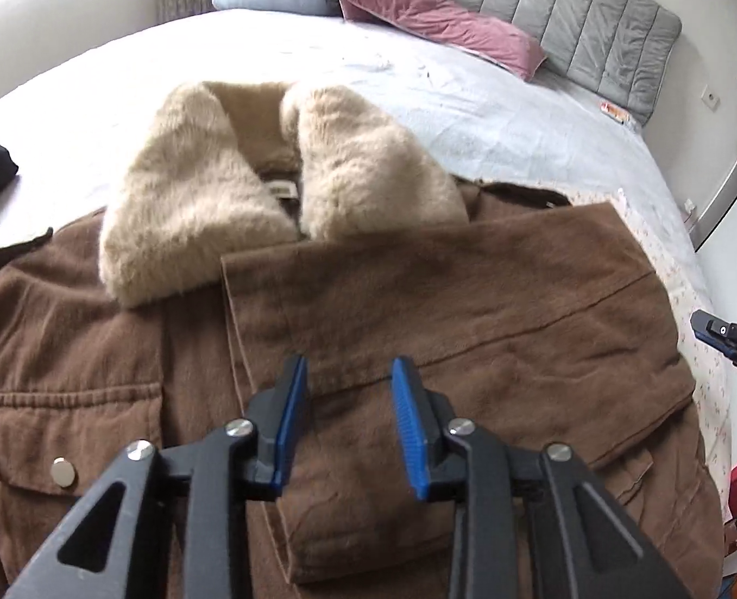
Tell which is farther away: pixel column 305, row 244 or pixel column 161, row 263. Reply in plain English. Pixel column 305, row 244 sits farther back.
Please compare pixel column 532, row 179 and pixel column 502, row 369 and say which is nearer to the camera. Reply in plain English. The closer one is pixel column 502, row 369.
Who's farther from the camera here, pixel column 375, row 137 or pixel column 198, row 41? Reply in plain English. Pixel column 198, row 41, it's more distant.
